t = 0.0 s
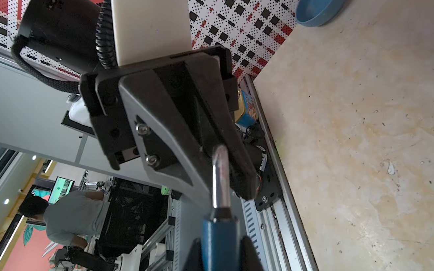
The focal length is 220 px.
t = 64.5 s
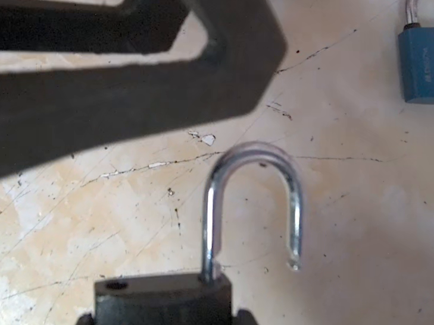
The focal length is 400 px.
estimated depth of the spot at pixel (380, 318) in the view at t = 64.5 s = 23.5 centimeters
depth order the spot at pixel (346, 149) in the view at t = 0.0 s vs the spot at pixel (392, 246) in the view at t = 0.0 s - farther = the spot at pixel (346, 149) in the view at t = 0.0 s
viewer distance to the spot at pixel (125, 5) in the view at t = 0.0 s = 11.3 centimeters
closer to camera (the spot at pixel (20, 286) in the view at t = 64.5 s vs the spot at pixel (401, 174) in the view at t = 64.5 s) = the spot at pixel (20, 286) in the view at t = 64.5 s
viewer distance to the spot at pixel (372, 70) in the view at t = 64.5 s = 25.0 centimeters
